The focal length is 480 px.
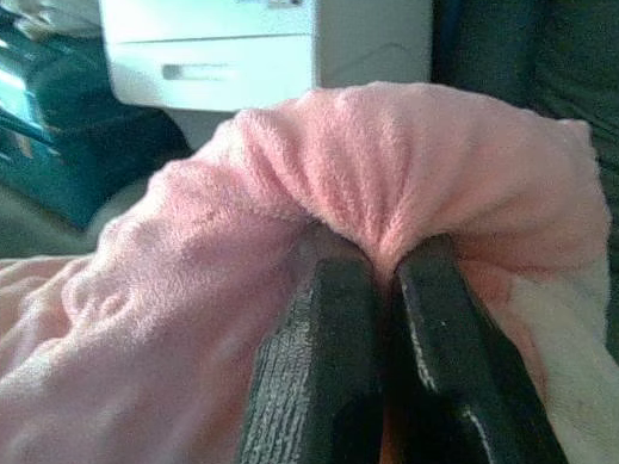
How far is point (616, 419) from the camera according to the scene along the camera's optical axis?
100mm

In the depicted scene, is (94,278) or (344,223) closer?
(344,223)

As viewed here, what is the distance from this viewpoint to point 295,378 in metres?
0.062

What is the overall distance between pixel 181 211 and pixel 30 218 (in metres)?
1.031

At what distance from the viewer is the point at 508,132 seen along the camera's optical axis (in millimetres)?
103

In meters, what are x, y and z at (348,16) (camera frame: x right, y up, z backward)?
(0.047, 0.258, -0.566)

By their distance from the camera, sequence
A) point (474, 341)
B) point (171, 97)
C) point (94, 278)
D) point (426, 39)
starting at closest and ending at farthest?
point (474, 341) < point (94, 278) < point (171, 97) < point (426, 39)

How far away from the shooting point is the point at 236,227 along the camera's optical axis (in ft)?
0.339

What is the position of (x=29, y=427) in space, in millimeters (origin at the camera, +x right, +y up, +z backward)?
(-57, -40, -104)

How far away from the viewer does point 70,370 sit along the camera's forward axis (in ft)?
0.338

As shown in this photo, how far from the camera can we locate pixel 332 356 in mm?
63

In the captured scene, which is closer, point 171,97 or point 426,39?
point 171,97

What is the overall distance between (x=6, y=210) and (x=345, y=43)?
0.857 metres

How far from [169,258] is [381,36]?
634mm

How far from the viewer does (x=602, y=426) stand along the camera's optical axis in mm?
97

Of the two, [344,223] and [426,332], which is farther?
[344,223]

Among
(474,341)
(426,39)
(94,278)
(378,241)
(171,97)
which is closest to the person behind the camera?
(474,341)

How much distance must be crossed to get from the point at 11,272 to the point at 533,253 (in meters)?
0.161

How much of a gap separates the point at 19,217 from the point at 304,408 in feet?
3.700

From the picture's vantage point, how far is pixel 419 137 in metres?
0.095

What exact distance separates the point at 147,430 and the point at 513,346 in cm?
7.3

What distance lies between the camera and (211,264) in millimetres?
104

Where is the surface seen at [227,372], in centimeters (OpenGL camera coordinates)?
(-1.7, -2.9, -10.1)
